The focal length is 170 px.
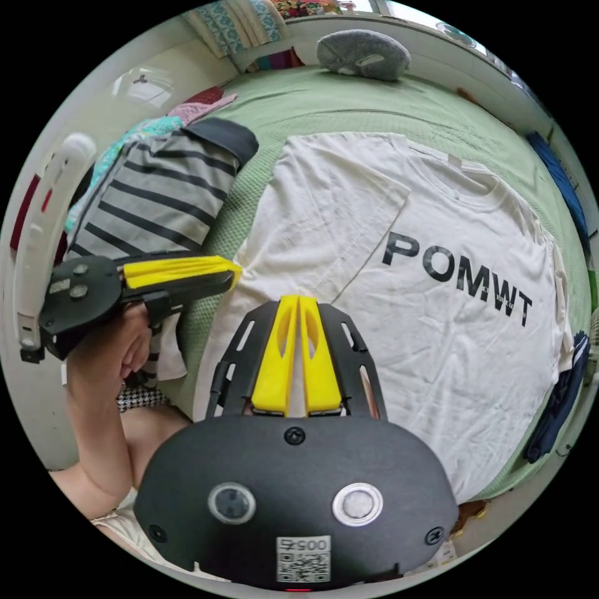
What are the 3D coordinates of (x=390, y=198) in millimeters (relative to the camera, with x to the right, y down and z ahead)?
(134, -156, 214)

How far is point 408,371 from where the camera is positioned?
0.586ft

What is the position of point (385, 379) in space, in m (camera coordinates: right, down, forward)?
(0.102, 0.092, 0.186)

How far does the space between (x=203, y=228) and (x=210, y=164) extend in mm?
98

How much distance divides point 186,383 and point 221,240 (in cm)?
26.2

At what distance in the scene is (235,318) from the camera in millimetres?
241

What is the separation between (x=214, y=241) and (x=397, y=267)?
0.29 m

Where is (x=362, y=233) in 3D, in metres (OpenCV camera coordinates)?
(0.083, -0.096, 0.219)

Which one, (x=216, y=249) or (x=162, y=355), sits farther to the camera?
(x=216, y=249)

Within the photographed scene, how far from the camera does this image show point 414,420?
16.2 centimetres

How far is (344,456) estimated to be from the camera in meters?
0.04

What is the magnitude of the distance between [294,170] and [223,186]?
0.408 feet

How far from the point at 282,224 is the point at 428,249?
207mm

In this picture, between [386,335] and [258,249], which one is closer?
[386,335]

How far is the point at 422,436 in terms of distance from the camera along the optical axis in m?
0.15

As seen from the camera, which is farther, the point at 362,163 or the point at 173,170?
the point at 362,163

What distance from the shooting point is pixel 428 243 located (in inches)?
7.64

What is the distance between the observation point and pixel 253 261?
0.780 ft

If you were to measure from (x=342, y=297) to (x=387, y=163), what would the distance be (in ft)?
0.81

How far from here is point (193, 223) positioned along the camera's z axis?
0.19 metres

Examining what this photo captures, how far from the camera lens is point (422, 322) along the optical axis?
18.3cm
